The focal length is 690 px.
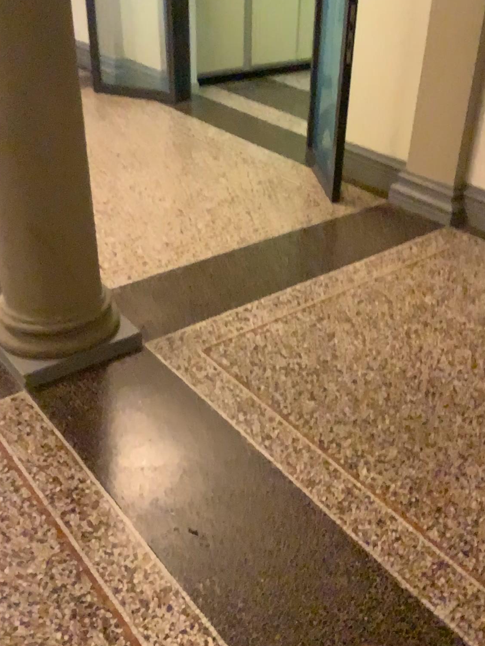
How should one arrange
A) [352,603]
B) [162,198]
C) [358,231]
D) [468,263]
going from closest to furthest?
[352,603] → [468,263] → [358,231] → [162,198]

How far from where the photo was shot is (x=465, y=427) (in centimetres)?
261

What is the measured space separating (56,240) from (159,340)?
2.21 ft

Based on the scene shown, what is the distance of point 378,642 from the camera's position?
1.88 metres

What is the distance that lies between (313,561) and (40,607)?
790 mm

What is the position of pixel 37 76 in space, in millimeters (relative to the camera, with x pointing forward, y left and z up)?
(2350, 705, 846)

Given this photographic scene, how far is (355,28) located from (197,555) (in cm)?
364

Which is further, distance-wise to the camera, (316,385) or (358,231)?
(358,231)

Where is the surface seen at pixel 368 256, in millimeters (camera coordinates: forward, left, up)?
(3847, -710, 373)

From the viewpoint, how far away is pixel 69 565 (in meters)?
2.10

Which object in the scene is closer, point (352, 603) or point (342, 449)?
point (352, 603)

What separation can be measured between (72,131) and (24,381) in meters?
1.01

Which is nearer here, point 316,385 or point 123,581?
point 123,581

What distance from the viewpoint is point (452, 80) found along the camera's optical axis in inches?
155

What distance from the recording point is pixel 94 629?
1.92 metres

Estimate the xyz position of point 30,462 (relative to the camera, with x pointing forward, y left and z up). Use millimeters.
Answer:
(2460, 738, -485)

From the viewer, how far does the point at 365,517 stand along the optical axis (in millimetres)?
2247

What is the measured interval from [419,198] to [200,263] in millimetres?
1566

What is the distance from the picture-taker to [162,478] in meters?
2.40

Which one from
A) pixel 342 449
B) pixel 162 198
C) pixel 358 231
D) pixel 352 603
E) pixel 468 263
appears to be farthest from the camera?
pixel 162 198

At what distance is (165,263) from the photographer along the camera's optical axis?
3.73m

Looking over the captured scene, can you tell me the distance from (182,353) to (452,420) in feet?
3.80

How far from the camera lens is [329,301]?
11.2 feet
